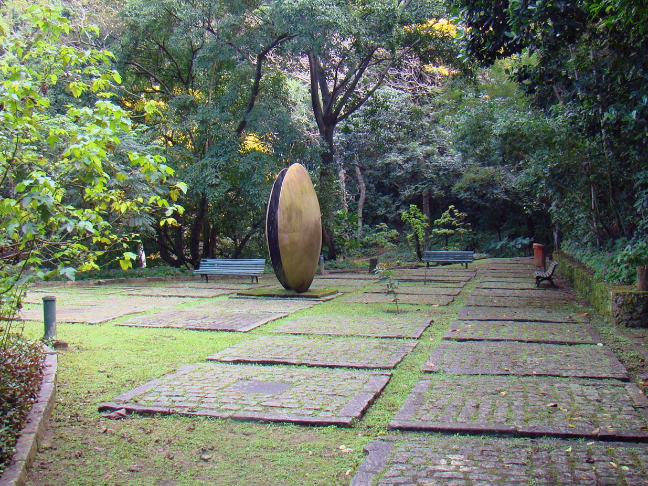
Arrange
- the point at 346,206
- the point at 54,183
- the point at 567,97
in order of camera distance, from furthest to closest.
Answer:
the point at 346,206 → the point at 567,97 → the point at 54,183

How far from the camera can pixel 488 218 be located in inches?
1117

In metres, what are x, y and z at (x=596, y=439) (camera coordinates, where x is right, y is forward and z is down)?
(1.88, 4.11, 1.35)

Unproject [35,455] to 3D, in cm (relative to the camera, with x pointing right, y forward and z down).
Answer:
(-190, 395, 141)

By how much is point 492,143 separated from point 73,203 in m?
11.7

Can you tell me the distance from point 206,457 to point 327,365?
2.44 metres

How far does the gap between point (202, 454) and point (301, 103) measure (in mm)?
19350

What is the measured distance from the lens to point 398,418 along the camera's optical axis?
14.9 ft

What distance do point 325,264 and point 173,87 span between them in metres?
7.24

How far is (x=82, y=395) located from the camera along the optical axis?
528 cm

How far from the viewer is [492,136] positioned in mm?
18014

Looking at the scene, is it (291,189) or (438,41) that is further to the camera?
(438,41)

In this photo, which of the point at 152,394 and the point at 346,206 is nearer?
the point at 152,394

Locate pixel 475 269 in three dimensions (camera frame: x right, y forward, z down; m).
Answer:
(4.88, 19.22, 0.86)

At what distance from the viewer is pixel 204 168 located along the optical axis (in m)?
15.6

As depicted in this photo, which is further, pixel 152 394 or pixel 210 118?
pixel 210 118

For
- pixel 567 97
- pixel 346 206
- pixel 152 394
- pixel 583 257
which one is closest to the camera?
pixel 152 394

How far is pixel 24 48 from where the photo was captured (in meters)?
4.19

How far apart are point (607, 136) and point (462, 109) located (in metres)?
9.96

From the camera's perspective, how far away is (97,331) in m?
8.30

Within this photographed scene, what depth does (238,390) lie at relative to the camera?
5295 mm

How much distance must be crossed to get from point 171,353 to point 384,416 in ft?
10.4

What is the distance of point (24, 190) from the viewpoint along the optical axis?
12.1 ft
